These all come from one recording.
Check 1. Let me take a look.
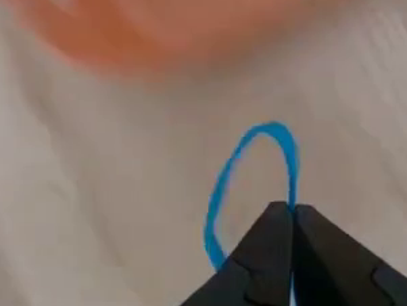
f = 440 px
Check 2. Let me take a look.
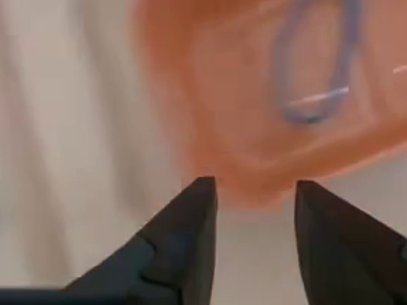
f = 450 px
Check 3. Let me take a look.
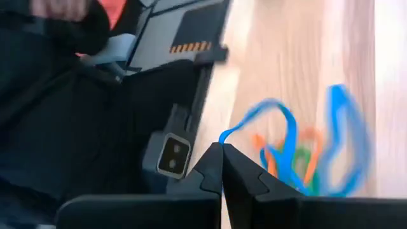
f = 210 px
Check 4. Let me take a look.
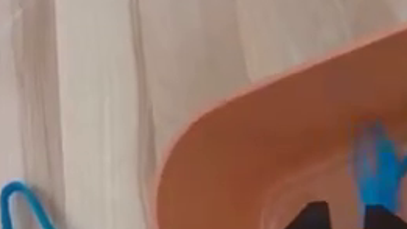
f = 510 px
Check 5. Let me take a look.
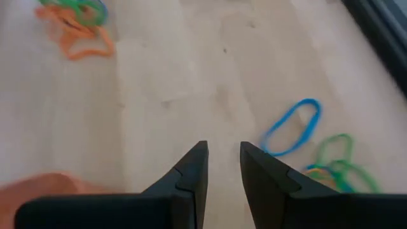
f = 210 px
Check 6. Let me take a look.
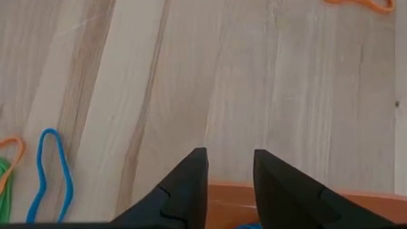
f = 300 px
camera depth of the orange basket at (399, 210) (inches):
6.1
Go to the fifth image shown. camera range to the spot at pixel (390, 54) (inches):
8.7
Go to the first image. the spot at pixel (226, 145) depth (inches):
6.9
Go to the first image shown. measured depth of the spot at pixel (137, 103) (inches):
7.1
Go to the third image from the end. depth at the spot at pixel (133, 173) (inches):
8.8
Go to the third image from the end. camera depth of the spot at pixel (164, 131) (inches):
8.8
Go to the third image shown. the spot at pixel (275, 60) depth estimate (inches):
9.8
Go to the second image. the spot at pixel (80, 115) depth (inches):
9.2
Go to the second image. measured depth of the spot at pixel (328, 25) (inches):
8.3
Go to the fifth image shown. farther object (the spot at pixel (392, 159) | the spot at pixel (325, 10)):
spot at pixel (325, 10)
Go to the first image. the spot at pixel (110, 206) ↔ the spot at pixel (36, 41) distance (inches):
2.9
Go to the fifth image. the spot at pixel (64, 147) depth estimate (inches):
8.5
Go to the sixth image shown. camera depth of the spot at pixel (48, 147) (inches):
8.9
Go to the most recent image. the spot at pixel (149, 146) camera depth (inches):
8.8
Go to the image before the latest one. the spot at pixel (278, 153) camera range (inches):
8.0
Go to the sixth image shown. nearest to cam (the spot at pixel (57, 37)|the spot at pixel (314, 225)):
spot at pixel (314, 225)
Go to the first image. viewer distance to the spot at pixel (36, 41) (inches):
7.4
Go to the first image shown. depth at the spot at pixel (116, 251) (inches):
7.4
